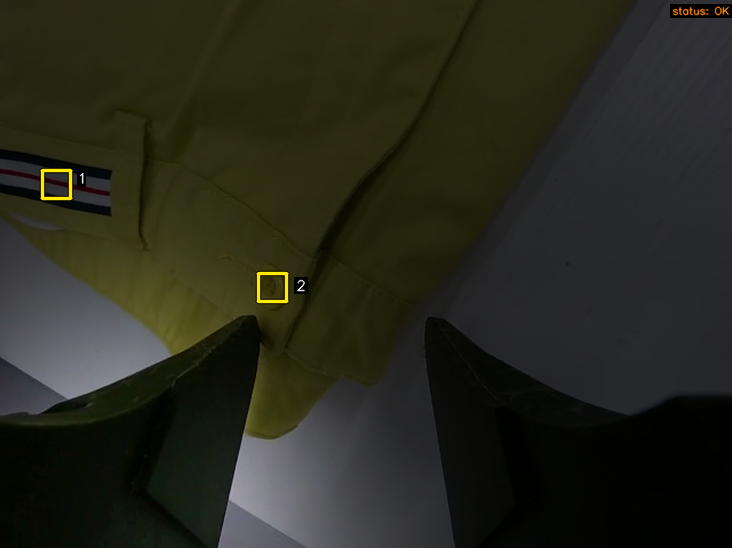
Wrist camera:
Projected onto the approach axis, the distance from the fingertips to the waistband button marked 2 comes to one centimetre.
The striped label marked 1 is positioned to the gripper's left.
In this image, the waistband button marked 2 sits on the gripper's left.
